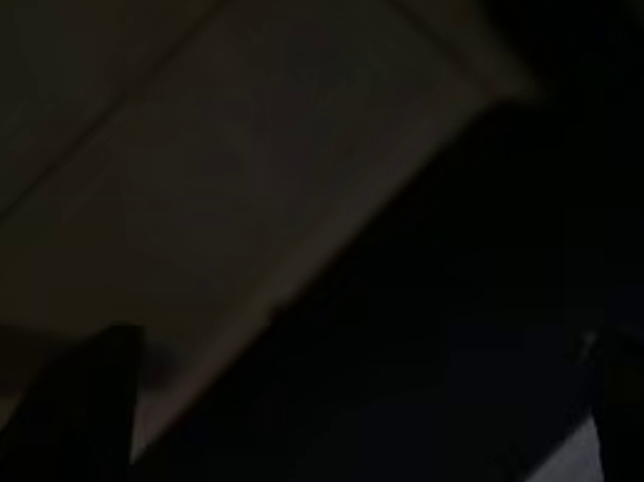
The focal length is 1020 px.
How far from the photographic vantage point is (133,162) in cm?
57.3

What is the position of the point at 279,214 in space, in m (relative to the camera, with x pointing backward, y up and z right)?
(-0.566, 0.015, -0.024)

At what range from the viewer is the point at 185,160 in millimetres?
572

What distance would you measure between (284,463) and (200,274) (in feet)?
0.368

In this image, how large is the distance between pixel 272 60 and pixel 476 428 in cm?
23.1

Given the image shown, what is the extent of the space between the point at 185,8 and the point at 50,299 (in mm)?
182

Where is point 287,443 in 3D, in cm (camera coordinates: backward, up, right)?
(-55.0, -10.9, -1.9)

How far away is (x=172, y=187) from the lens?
1.872 ft

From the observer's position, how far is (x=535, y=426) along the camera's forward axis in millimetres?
542

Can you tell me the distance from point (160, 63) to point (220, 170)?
72 millimetres

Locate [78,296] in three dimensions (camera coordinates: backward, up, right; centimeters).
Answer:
(-56.7, -3.1, -13.6)

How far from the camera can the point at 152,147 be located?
1.880ft

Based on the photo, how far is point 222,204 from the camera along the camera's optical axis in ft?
1.864

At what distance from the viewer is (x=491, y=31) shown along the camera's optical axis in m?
0.566

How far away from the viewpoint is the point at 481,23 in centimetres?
56.7

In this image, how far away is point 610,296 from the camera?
54.8 centimetres

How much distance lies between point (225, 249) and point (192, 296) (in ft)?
0.104
